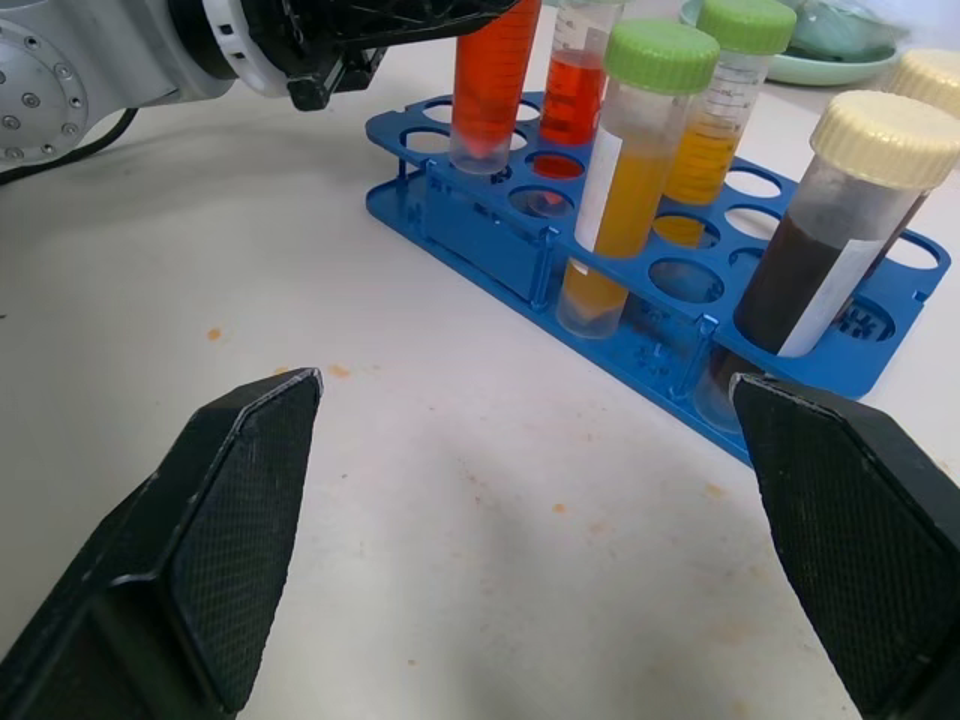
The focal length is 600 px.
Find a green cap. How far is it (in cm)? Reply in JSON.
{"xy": [657, 56], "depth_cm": 18.1}
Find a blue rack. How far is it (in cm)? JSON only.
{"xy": [477, 224], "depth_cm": 26.4}
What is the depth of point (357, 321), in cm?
26.2
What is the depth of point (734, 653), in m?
0.17
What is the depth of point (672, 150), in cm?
20.6
